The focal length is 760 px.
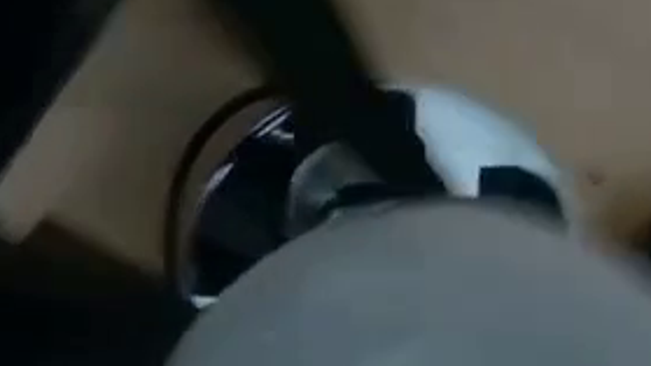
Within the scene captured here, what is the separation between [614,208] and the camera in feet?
0.633

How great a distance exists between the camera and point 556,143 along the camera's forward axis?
7.54 inches

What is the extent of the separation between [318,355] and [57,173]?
14.4 centimetres

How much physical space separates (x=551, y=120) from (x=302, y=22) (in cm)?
9.8

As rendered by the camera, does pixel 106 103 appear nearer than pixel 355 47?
No

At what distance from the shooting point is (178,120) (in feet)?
0.632

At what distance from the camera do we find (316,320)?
0.069 m

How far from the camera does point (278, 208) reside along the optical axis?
0.592ft

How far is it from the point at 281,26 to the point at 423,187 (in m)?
0.038

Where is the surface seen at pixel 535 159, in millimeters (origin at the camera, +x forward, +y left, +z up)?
(190, -52, 5)

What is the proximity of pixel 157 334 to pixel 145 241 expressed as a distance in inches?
3.04

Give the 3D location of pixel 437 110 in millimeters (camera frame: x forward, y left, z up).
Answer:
(188, -27, 17)

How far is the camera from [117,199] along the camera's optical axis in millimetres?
195

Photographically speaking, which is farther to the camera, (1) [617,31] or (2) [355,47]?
(1) [617,31]

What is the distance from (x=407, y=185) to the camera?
130 mm

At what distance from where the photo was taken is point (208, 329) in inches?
2.94

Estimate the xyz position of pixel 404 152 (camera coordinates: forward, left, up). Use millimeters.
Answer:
(128, -13, 5)

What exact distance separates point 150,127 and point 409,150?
8.7cm

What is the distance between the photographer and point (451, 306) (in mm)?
68

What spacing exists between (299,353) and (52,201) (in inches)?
5.68
